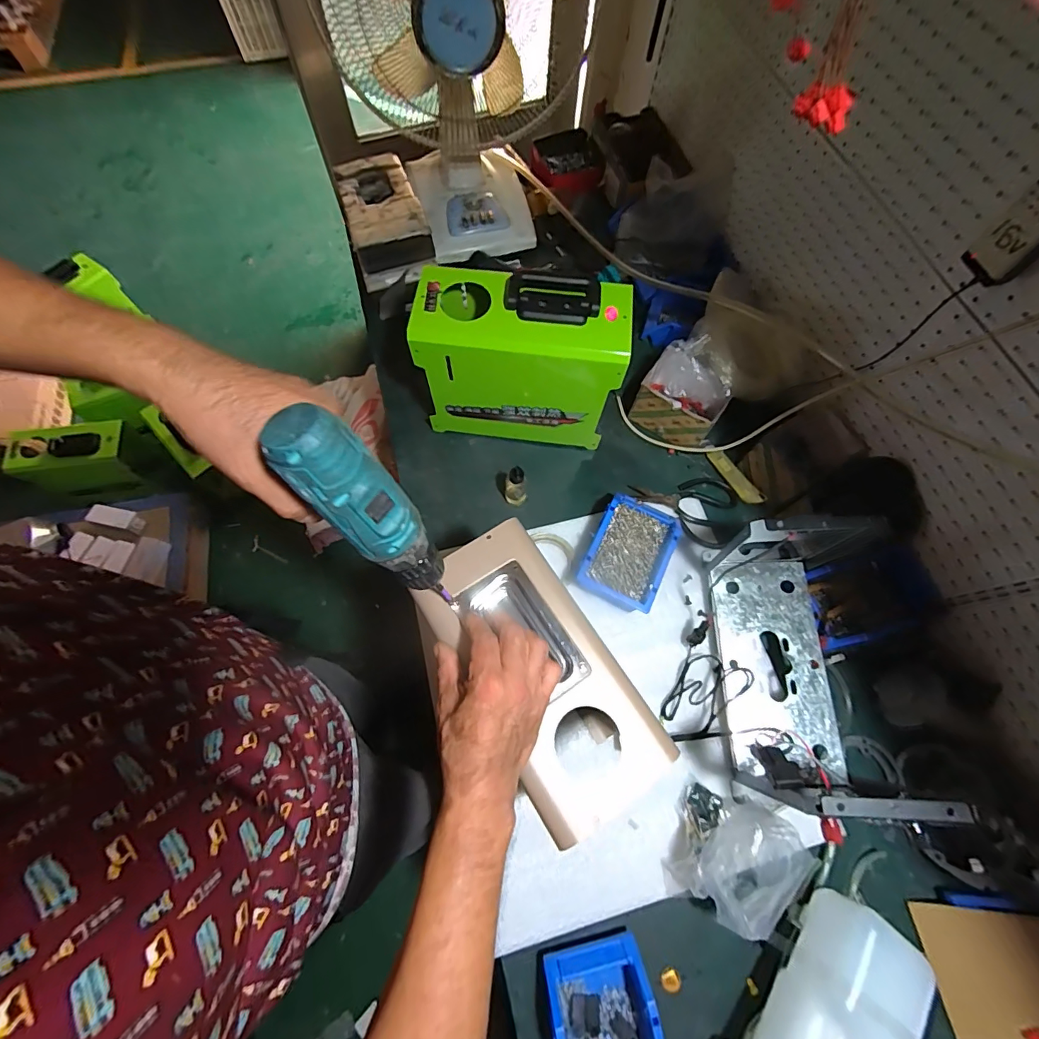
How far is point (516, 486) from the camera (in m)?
0.722
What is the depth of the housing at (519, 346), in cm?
72.3
